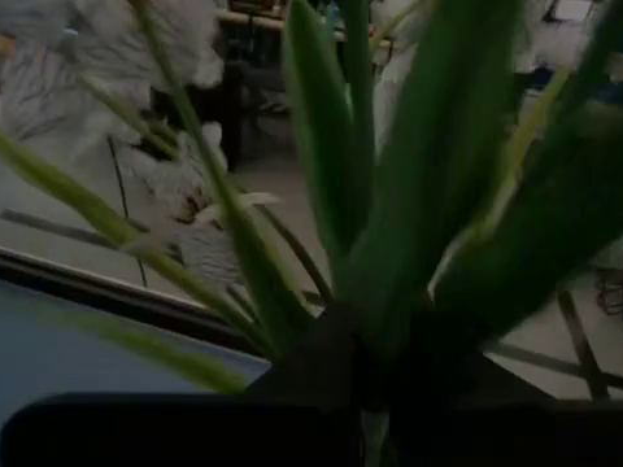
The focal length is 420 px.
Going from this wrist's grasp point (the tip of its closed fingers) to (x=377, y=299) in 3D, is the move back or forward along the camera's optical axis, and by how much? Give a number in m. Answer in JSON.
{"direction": "back", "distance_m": 0.018}

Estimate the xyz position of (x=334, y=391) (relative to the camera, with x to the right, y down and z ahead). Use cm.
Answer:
(0.3, 2.2, 5.9)

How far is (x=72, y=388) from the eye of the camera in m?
0.316

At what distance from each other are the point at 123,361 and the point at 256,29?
2405 mm

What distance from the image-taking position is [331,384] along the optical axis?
6.1cm

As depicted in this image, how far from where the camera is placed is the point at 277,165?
9.002 ft

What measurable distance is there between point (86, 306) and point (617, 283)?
2.458m

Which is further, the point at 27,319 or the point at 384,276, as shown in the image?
the point at 27,319

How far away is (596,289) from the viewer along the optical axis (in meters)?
2.032

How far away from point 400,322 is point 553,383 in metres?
1.729

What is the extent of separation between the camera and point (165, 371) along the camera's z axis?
338mm

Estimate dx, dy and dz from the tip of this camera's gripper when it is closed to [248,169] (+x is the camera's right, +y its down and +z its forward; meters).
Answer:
(-0.403, -0.417, 2.532)

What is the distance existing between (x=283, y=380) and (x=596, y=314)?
7.394ft

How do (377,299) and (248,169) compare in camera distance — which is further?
(248,169)

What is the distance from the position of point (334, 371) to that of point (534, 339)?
1890 mm

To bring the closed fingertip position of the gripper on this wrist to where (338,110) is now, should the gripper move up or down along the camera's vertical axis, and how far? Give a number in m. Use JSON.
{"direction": "up", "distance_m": 0.050}

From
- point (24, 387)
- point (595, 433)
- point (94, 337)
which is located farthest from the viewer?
point (94, 337)

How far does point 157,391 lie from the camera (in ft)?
1.054

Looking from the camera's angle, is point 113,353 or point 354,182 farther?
point 113,353

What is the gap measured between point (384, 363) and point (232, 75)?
2.414 m

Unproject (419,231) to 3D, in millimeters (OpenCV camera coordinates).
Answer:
(22, 0, 85)

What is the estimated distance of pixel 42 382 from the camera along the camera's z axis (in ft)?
1.039

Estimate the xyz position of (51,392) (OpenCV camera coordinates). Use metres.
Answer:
(-0.188, 0.115, 0.310)

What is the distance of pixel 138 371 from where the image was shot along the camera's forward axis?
335 mm

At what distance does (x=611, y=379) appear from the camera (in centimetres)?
153.3

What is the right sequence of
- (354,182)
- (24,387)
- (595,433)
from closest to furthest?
1. (595,433)
2. (354,182)
3. (24,387)

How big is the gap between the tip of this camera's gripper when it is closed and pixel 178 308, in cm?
30.5
